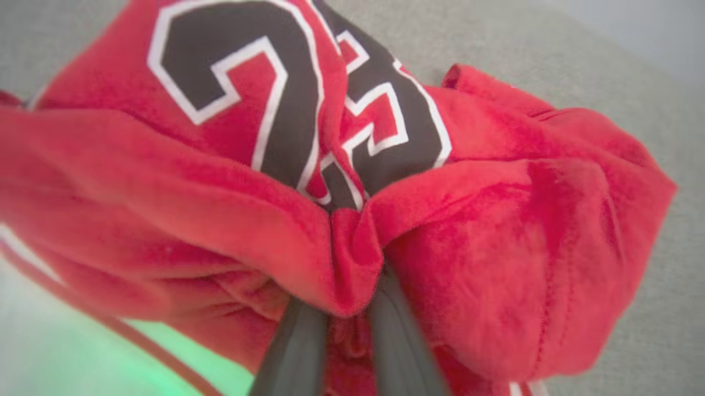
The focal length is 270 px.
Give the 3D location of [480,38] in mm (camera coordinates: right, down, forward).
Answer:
(80, -106, 166)

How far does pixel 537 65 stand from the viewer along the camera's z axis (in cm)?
17.1

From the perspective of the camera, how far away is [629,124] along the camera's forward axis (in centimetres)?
18.2

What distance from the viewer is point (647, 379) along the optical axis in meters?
0.14

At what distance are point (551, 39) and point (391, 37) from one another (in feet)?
0.41

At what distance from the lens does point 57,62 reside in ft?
0.36

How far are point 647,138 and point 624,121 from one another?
24 millimetres

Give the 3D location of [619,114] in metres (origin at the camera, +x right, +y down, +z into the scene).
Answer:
(0.189, -0.067, 0.183)

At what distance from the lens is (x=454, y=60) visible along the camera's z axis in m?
0.15

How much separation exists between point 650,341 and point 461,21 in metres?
0.22

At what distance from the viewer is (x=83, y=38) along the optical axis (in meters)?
0.12

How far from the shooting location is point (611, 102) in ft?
0.60

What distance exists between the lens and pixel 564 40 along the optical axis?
0.626ft

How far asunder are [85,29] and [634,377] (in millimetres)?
325

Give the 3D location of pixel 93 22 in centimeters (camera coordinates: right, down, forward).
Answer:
(-12.0, -8.7, 11.7)

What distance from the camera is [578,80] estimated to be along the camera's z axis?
0.18 meters
